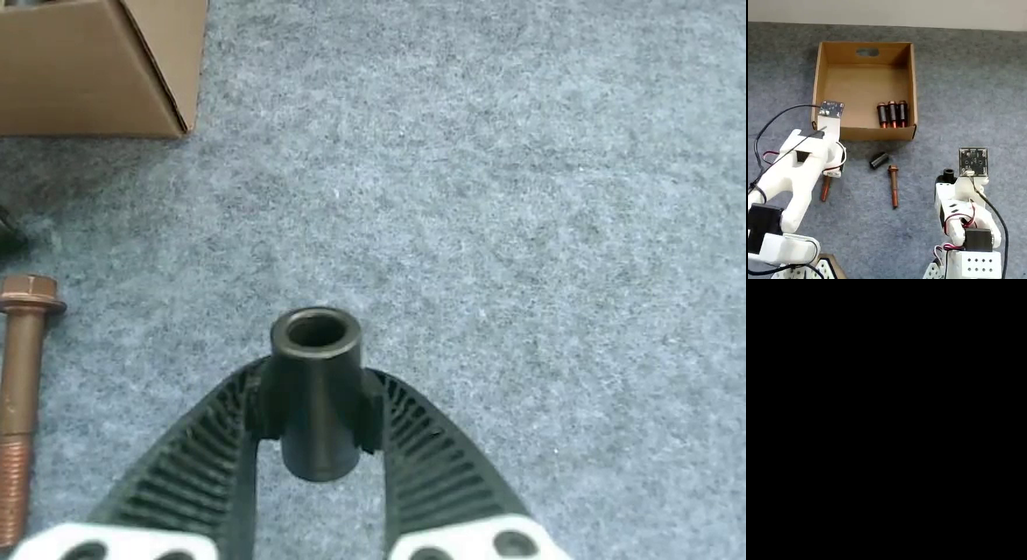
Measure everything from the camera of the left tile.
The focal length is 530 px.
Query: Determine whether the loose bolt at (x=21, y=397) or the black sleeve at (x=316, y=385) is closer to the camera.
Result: the black sleeve
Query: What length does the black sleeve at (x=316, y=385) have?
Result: 39 millimeters
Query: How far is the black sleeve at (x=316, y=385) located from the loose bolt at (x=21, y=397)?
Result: 96 millimeters
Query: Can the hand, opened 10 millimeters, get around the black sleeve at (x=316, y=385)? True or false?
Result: false
